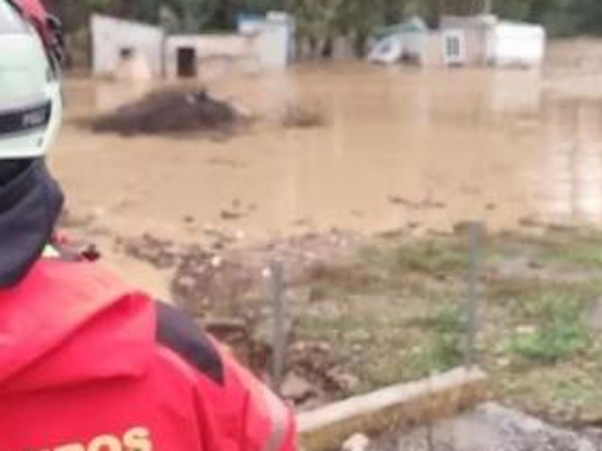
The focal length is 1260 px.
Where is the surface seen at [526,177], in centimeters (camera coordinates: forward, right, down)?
(1537, 276, -59)

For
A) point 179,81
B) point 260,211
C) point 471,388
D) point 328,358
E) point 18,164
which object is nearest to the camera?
point 18,164

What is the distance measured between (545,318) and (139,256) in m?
4.41

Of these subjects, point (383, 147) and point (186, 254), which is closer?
point (186, 254)

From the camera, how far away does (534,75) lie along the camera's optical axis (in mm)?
31116

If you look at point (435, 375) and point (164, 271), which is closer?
point (435, 375)

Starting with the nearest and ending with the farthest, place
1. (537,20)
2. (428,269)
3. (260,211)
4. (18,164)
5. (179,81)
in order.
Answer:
(18,164), (428,269), (260,211), (179,81), (537,20)

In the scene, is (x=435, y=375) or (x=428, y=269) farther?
(x=428, y=269)

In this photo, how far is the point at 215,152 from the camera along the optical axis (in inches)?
683

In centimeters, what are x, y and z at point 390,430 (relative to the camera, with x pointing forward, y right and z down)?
(513, 37, 84)

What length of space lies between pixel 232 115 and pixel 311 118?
6.55 ft

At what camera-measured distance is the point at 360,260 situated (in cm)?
965

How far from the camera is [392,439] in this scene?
507cm

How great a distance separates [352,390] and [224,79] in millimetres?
24015

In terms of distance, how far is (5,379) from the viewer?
134cm

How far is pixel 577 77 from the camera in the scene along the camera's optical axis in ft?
99.7

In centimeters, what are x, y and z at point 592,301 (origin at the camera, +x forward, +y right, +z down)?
(782, 181, 47)

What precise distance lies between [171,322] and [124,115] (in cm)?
1882

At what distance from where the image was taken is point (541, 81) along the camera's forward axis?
29.4 meters

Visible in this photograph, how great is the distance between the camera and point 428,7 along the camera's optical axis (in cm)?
3679

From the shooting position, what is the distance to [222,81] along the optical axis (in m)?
29.1

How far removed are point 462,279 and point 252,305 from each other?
5.08 feet

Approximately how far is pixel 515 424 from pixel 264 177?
1046 centimetres
